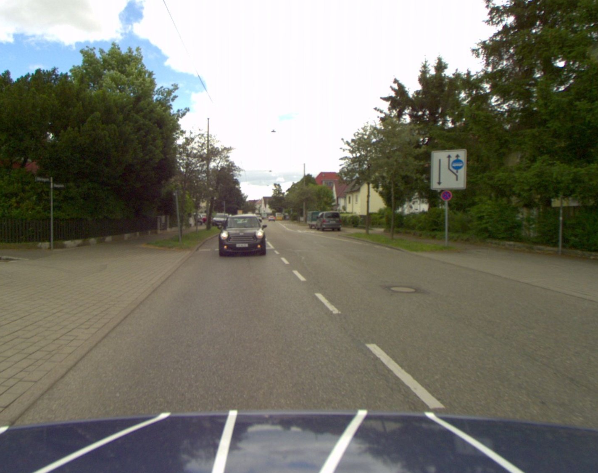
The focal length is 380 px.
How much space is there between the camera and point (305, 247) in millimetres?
17194

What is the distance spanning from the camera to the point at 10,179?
1286cm

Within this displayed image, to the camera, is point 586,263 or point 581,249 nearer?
point 586,263

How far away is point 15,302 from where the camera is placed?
21.3 feet

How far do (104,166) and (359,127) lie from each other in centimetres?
1629

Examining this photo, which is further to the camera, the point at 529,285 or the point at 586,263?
the point at 586,263

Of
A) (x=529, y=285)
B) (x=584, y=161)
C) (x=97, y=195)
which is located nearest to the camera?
(x=529, y=285)

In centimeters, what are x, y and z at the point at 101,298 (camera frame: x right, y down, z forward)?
(-398, 125, 713)

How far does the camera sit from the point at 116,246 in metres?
16.0

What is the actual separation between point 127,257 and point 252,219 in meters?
5.65

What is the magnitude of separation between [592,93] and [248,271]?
1435 cm

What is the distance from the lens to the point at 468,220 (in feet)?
69.6

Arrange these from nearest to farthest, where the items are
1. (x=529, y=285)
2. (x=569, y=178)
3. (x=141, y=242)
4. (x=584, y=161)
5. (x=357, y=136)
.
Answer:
1. (x=529, y=285)
2. (x=569, y=178)
3. (x=584, y=161)
4. (x=141, y=242)
5. (x=357, y=136)

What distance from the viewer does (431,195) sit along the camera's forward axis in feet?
95.5

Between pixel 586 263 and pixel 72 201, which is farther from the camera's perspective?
pixel 72 201

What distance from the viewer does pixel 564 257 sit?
15.2 m

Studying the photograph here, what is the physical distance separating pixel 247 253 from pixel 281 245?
3.39 m

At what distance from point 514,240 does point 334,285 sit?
470 inches

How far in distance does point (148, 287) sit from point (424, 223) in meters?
21.0

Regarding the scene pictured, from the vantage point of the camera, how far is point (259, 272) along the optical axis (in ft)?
34.1

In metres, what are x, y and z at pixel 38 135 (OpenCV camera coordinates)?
(-9.16, -3.52, 11.86)

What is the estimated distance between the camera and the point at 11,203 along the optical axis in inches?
487

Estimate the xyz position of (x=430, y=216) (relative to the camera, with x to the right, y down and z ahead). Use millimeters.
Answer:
(7511, -1230, 24716)
